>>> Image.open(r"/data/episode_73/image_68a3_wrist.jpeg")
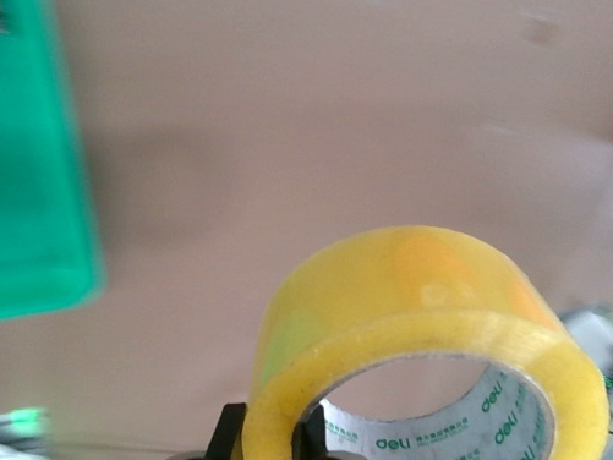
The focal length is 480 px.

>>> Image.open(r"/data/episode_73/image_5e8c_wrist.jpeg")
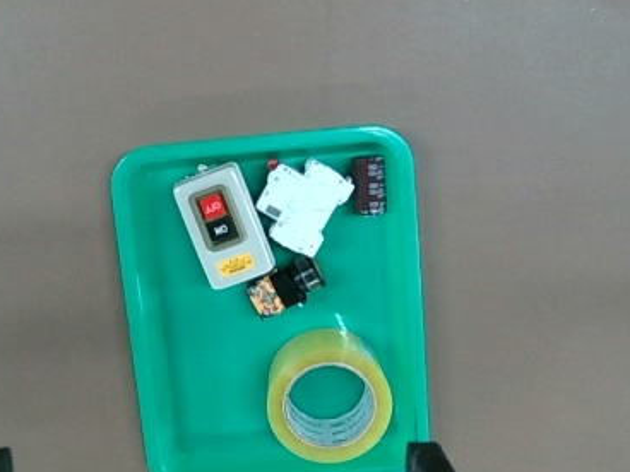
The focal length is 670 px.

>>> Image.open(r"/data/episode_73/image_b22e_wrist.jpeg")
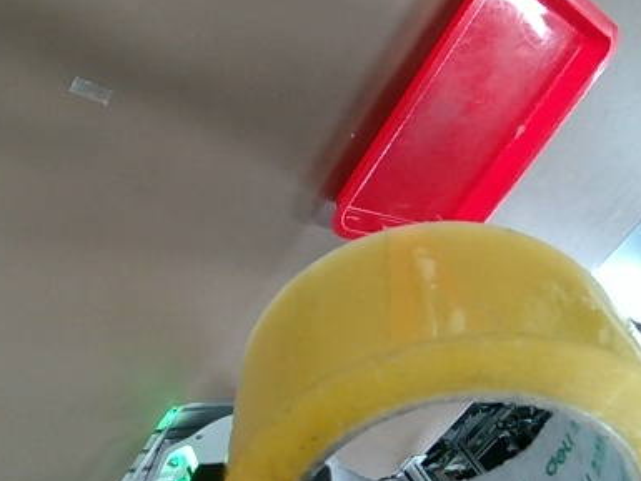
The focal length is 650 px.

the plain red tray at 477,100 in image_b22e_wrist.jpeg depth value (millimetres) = 732
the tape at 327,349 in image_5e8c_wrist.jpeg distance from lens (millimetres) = 591
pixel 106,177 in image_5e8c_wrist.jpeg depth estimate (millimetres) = 588
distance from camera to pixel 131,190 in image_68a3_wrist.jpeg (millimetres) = 465
